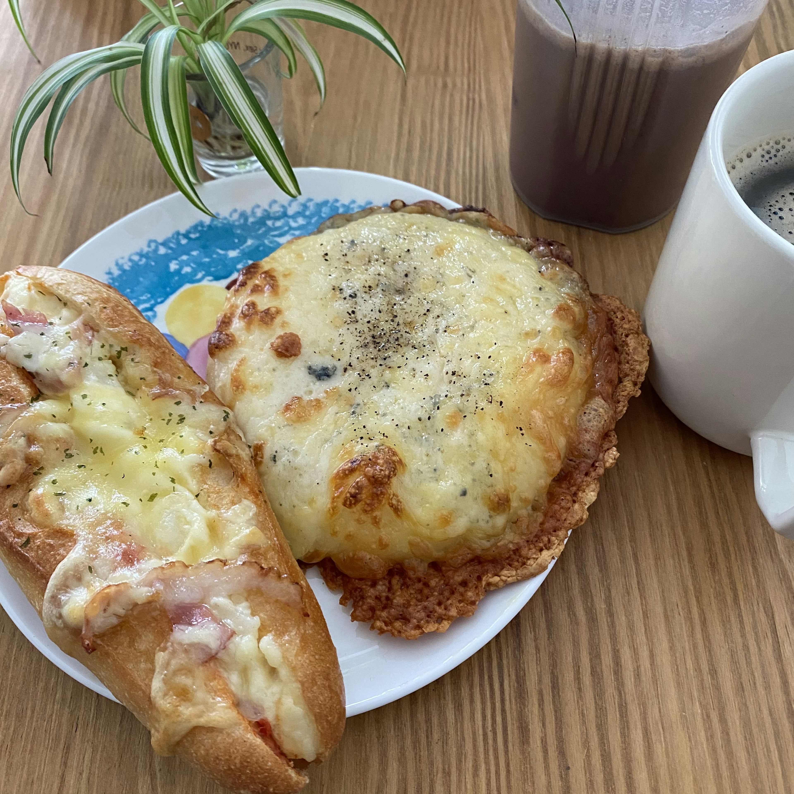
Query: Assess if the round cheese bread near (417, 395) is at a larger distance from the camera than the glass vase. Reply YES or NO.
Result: NO
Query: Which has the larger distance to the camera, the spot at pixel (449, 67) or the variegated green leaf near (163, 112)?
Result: the spot at pixel (449, 67)
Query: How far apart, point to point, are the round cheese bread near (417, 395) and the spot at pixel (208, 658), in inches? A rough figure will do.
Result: 4 inches
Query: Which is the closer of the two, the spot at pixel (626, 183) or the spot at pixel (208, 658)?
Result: the spot at pixel (208, 658)
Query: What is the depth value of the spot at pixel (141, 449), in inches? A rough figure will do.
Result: 13 inches
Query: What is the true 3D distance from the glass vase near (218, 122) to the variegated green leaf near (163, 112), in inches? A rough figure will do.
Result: 2 inches
